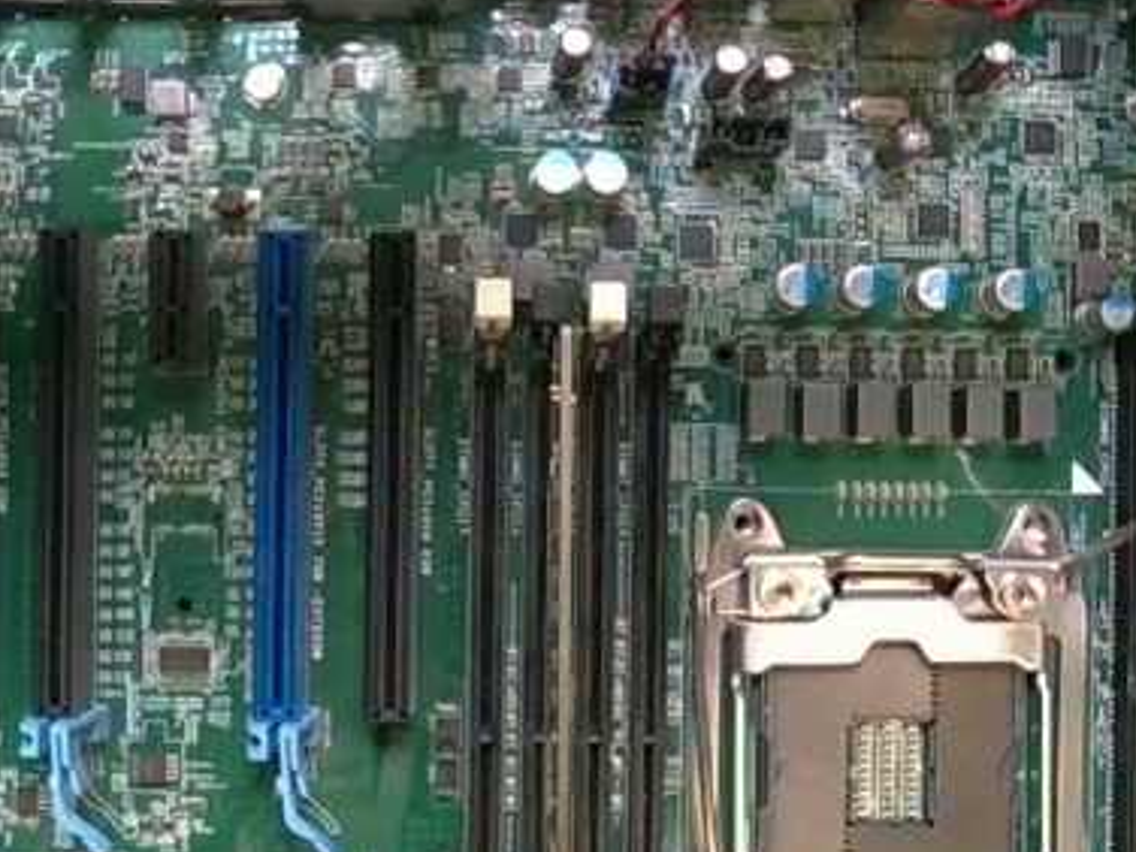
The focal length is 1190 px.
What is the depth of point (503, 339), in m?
0.219
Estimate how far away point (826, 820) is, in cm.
22.8
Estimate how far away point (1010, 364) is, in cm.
23.1
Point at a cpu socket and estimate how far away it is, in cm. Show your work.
Location: (892, 759)
Edges: (690, 768), (1086, 768)
Span in the image = 1086 - 690 = 396 px
True span: about 7.8 cm
Distance from the camera = focal length * true span / span in the image = 1190 * 7.8 / 396 = 23.4 cm
